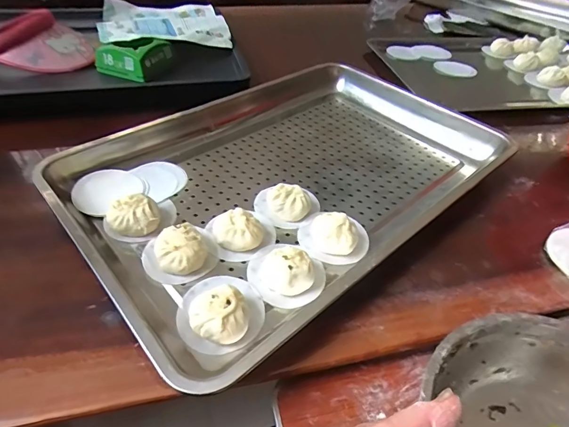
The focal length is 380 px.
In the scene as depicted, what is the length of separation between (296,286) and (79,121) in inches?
17.78

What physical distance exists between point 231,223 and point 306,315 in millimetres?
147

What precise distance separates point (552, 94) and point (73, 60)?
0.945m

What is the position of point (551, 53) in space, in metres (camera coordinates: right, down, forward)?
(0.647, -0.388, 0.912)

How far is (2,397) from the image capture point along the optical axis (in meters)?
0.318

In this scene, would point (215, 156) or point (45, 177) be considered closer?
point (45, 177)

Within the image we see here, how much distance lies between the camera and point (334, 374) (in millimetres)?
389

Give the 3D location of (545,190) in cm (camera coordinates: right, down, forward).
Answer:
(39.2, -3.4, 56.7)

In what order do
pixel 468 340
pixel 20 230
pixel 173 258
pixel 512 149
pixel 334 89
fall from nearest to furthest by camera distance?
pixel 468 340 → pixel 173 258 → pixel 20 230 → pixel 512 149 → pixel 334 89

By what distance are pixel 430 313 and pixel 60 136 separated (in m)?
0.592

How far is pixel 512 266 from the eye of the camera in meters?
0.457

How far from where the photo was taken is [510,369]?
37.6cm

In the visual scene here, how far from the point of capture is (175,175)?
538 millimetres

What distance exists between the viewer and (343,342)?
0.375m

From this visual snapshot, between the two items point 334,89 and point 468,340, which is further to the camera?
point 334,89

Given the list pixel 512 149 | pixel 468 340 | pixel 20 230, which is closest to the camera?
pixel 468 340

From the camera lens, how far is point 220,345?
0.357 meters

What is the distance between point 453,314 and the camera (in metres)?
0.401

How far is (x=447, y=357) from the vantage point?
0.341m

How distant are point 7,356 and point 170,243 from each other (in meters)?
0.173

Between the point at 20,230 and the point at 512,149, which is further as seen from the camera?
the point at 512,149

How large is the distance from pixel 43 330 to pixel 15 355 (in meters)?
0.029

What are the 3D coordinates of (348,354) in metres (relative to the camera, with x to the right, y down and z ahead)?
(0.063, 0.137, 0.367)
